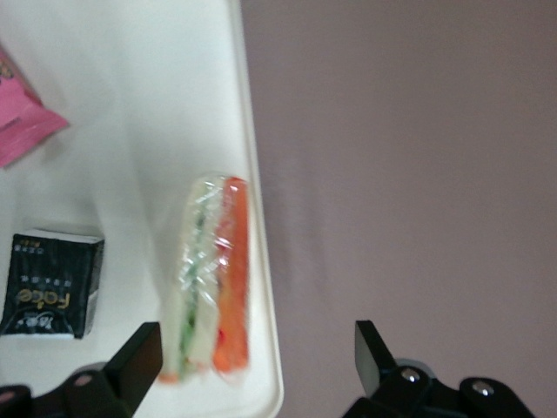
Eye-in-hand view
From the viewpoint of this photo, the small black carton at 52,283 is 9.0 inches away.
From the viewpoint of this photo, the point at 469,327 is 12.6 inches away.
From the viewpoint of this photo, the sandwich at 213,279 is 9.7 inches away.
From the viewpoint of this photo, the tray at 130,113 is 10.0 inches away.
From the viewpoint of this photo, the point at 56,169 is 9.8 inches away.
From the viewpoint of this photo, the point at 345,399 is 12.0 inches away.
